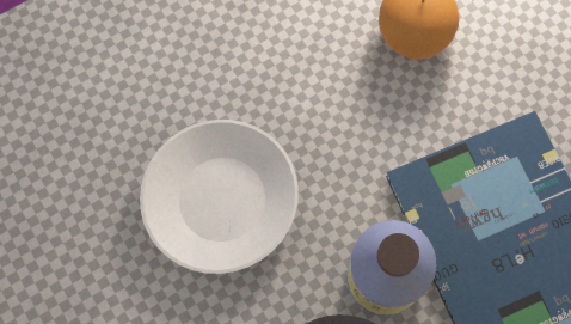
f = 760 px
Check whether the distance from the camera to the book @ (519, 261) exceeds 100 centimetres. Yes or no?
No.
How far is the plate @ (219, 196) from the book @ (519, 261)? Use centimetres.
27.7
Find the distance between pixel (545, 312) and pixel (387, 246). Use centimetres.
19.9
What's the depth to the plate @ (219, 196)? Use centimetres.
71.1
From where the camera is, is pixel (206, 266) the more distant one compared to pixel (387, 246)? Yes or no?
Yes.
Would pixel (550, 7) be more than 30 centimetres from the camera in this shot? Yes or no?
Yes.
